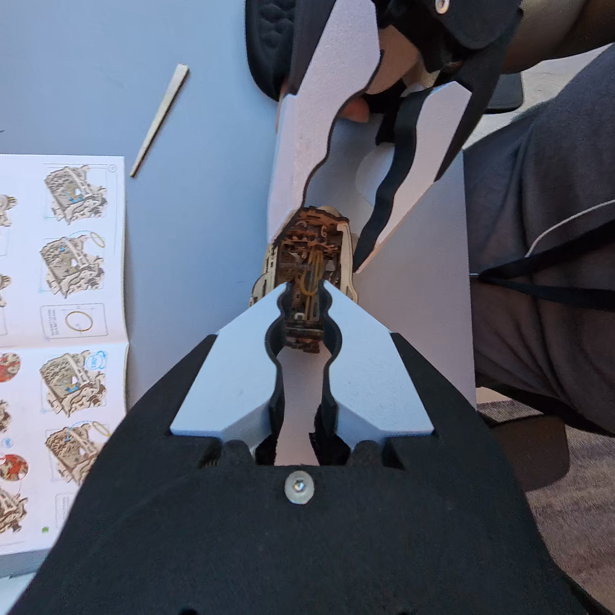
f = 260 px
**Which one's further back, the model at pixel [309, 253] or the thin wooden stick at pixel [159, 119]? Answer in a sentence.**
The thin wooden stick sits farther back.

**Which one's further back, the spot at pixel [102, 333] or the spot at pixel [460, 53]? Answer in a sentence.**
The spot at pixel [102, 333] sits farther back.

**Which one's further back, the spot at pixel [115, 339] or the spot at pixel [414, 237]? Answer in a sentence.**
The spot at pixel [414, 237] sits farther back.

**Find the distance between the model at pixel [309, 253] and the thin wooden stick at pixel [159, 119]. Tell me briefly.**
About 17.7 centimeters.

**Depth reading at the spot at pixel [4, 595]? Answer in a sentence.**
I'd estimate 17.9 centimeters.

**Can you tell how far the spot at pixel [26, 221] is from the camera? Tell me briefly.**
Maybe 20.0 centimeters.

